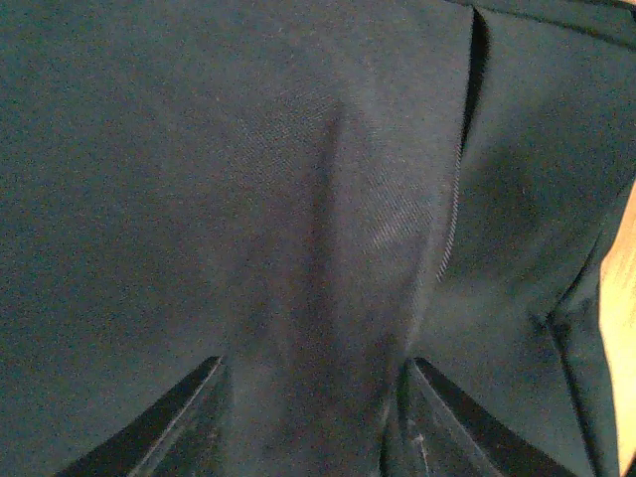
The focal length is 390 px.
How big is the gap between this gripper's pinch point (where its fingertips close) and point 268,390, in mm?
44

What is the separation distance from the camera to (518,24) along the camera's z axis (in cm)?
16.4

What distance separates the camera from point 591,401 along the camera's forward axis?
0.625ft

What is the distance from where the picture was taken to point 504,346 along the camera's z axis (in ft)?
0.634

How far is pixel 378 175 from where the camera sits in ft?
0.378

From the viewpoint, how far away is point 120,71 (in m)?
0.137

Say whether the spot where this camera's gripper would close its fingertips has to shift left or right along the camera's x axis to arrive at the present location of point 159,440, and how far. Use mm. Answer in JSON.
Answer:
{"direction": "left", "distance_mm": 24}

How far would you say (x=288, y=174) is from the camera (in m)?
0.130

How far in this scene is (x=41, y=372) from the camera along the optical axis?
5.21 inches

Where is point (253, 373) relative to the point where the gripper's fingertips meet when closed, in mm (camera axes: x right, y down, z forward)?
(-22, 12, 41)

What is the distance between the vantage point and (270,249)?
0.133 m

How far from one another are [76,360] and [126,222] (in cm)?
5.1

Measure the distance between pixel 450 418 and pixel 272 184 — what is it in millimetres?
91

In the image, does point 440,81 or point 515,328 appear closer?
point 440,81

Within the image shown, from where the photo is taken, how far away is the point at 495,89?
0.158 metres

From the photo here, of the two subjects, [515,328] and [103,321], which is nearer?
[103,321]

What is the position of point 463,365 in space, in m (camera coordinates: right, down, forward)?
(0.070, 0.059, 0.182)

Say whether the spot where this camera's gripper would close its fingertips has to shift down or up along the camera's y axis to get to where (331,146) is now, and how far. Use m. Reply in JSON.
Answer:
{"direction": "up", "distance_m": 0.064}

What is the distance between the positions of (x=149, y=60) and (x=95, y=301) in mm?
87

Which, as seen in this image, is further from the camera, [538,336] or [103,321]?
[538,336]

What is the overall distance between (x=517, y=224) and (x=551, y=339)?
71mm

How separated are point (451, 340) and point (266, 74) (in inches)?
5.57

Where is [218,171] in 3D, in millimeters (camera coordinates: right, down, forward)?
(-33, -24, 134)

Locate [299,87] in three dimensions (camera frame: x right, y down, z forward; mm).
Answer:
(-5, -51, 129)

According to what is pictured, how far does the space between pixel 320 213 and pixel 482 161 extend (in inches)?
3.26
